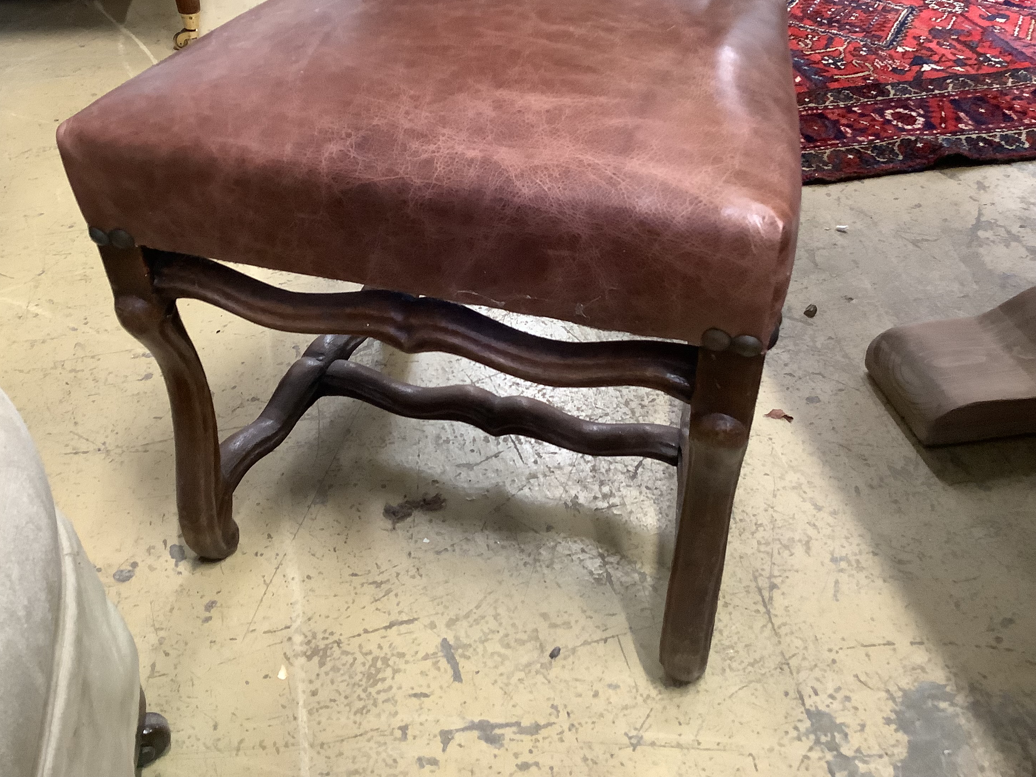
Question: Q: distance between the leather chair seat cushion seen at [476, 139] and the wooden chair leg seen at [706, 506] in millimetres? Just the number.
Answer: 343

Question: what depth is the wooden chair leg seen at [706, 506] at
Report lengths in millimetres. Just the number.
Answer: 959

Question: Pixel [882, 409] or the carved wavy stretcher seen at [432, 331], which one's closer?
Answer: carved wavy stretcher seen at [432, 331]

